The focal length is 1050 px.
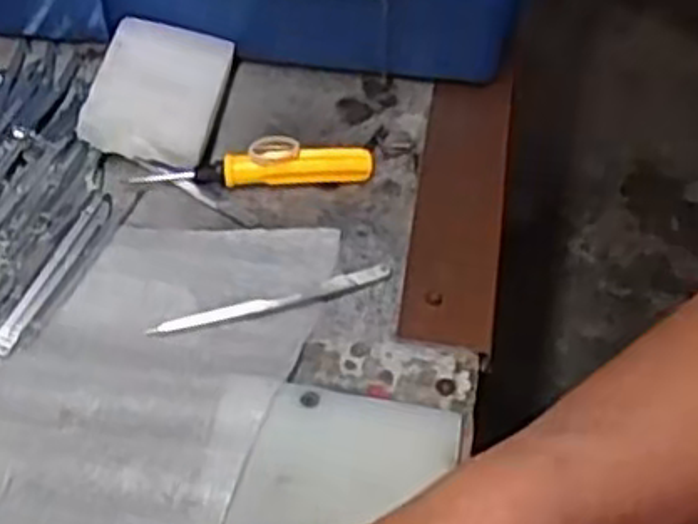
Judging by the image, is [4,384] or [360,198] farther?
[360,198]

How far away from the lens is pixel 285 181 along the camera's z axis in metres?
0.487

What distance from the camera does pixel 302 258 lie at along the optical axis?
1.519 feet

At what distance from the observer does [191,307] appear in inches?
17.58

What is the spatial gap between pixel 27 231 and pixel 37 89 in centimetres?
9.9

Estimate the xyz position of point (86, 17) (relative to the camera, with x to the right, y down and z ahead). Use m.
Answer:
(-0.136, -0.126, 0.524)

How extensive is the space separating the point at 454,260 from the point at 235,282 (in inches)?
3.80

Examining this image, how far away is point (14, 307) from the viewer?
0.442 metres

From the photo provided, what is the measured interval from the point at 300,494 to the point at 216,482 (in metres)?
0.031

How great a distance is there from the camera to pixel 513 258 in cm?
122.5

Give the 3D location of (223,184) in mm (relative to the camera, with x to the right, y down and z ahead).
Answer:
(-59, -36, 484)

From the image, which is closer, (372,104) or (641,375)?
(641,375)

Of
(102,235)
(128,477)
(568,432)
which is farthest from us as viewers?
(102,235)

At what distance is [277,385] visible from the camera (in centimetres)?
41.6

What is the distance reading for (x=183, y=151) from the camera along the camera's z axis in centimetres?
48.0

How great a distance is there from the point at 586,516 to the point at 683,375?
57 mm

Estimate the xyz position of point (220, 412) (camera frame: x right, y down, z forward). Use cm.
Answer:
(-5.0, 5.8, 40.6)

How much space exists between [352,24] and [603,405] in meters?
0.237

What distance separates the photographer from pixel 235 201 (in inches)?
18.98

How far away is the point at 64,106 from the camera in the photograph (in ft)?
1.692

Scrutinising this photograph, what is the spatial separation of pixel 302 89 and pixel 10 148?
14.8 centimetres

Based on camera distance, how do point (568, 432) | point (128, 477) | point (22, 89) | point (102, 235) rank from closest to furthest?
1. point (568, 432)
2. point (128, 477)
3. point (102, 235)
4. point (22, 89)
